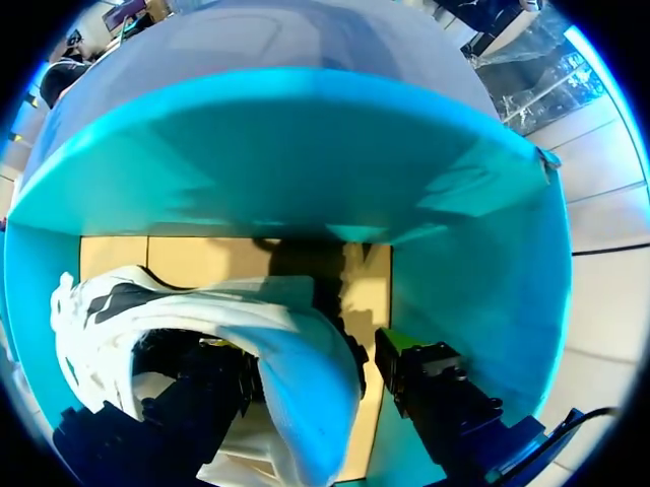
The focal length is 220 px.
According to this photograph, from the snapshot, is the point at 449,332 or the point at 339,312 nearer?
the point at 449,332

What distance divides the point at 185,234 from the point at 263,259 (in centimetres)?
6.7

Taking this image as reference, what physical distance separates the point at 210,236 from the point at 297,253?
0.231 feet

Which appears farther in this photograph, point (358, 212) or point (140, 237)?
point (140, 237)

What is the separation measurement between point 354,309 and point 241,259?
95mm

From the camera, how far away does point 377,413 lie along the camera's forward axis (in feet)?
0.497

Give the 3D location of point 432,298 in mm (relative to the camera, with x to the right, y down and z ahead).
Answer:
(60, 28, 106)

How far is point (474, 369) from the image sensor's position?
6.3 centimetres

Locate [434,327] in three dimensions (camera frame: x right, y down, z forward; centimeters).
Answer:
(6.1, 4.3, 10.1)

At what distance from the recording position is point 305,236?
14.7cm

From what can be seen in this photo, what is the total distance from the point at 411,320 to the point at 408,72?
284 millimetres

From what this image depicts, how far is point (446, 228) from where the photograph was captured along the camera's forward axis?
0.096 metres

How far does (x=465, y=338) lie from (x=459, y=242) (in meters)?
0.044

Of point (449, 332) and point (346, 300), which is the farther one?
point (346, 300)

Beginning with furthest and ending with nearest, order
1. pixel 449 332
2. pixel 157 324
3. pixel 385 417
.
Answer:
pixel 385 417 → pixel 449 332 → pixel 157 324

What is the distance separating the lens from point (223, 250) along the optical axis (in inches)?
6.04

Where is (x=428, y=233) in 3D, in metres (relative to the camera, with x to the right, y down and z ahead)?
(0.060, -0.008, 0.113)

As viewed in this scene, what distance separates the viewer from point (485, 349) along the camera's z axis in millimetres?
60

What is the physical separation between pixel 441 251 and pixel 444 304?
2.8 centimetres

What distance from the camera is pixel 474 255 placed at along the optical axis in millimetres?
75

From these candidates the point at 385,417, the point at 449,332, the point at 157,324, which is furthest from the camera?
the point at 385,417

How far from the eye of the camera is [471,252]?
0.252 feet

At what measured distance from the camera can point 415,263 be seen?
0.127m
